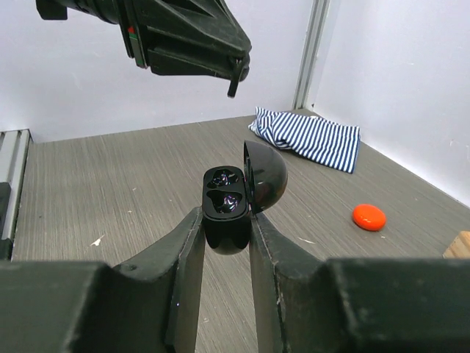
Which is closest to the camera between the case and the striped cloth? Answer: The case, by the look of it.
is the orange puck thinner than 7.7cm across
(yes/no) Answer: yes
